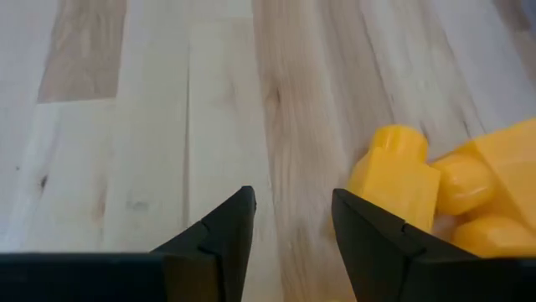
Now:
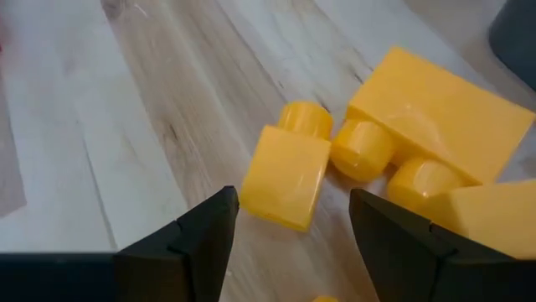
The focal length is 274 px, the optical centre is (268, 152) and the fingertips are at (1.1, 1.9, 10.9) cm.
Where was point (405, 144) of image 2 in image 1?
[502, 195]
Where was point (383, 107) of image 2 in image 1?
[498, 156]
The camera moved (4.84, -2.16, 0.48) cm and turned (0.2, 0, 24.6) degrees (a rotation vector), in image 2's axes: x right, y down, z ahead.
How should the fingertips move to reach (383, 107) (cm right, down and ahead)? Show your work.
Same point in image 1: (498, 156)
Lens distortion: small
Without the rotation = (498, 156) rotated by (-0.2, 0, -24.6) degrees = (479, 61)
Disparity in x = 479 − 383 = 96 px
Pixels from centre = 479 − 268 = 211 px
Depth = (focal length × move right − pixels from centre × move ahead) / disparity = (274 × 4.84 − 211 × 0.48) / 96 = (1326.16 − 101.28) / 96 = 1224.88 / 96 = 12.8 cm
Right of the camera = (x − centre x) × depth / focal length = (383 − 268) × 12.8 / 274 = 5.4 cm
Down from the camera = (y − centre y) × depth / focal length = (107 − 152) × 12.8 / 274 = -2.1 cm
From the fingertips = (right, down, depth) − fingertips = (5.4, -2.1, 12.8) − (1.1, 1.9, 10.9) = (4.3, -4.0, 1.9) cm
If I closed now, would that point be between the fingertips? no
